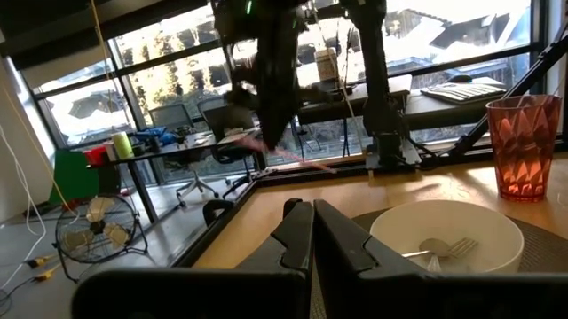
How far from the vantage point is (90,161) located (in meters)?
3.120

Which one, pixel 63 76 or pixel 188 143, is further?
pixel 63 76

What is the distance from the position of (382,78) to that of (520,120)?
27.9cm

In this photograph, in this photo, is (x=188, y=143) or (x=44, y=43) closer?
(x=188, y=143)

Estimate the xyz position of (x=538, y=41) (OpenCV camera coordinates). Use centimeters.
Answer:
(228.0, -110.0, 257.7)

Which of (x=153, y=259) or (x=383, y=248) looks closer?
(x=383, y=248)

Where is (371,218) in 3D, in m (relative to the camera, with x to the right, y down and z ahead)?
(0.157, 0.104, 0.530)

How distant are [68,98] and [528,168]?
510.7cm

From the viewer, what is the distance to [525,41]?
2612 millimetres

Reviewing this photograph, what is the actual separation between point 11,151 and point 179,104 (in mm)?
2693

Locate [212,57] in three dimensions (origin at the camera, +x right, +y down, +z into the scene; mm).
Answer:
(-877, -1249, 3393)

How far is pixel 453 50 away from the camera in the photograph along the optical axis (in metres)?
2.785

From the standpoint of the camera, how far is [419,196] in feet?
1.856

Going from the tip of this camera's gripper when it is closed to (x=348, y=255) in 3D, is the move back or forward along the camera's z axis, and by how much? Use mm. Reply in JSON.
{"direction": "back", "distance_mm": 45}

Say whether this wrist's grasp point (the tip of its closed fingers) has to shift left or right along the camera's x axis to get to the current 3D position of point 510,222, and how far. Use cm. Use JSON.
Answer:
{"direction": "right", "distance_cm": 24.8}

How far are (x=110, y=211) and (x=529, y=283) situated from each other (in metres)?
3.655

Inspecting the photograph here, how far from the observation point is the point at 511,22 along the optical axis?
260.0 centimetres

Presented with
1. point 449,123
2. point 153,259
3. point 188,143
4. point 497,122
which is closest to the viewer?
point 497,122

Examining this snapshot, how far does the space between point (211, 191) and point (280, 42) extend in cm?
333.0

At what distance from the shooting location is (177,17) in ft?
11.018

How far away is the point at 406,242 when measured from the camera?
384 millimetres

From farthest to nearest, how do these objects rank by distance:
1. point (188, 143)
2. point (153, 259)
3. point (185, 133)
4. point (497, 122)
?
point (185, 133), point (188, 143), point (153, 259), point (497, 122)

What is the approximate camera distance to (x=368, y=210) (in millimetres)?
564

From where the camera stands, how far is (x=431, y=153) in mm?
689

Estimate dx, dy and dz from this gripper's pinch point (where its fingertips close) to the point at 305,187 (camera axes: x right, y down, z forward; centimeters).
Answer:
(4.0, 4.7, 64.8)

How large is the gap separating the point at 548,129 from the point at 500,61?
9.657ft

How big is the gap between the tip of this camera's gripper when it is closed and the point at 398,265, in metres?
0.052
